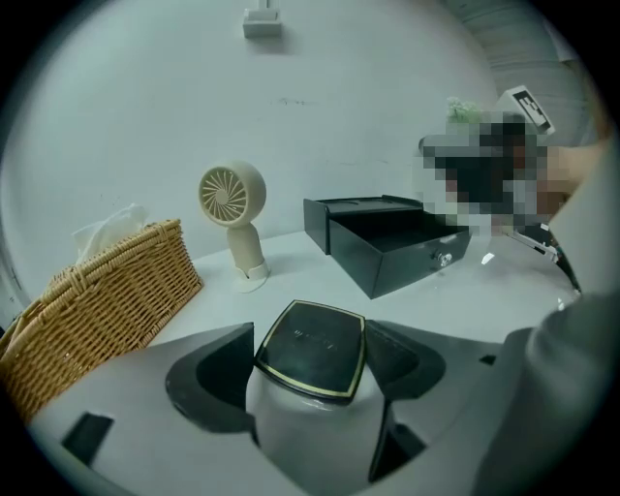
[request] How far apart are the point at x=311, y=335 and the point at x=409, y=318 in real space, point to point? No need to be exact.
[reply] 10 centimetres
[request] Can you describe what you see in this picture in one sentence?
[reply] My gripper is at a dark-lidded object on a white table, with a woven basket of tissues, a beige handheld fan and a dark box with an open drawer beyond it, and a pixelated patch on the right.
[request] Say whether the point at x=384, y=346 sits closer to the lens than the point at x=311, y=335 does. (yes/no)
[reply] yes
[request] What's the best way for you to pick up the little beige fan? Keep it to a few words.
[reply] Grip it gently by the handle.
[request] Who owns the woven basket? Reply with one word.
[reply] Unknown
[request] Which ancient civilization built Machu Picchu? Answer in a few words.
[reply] The Inca civilization
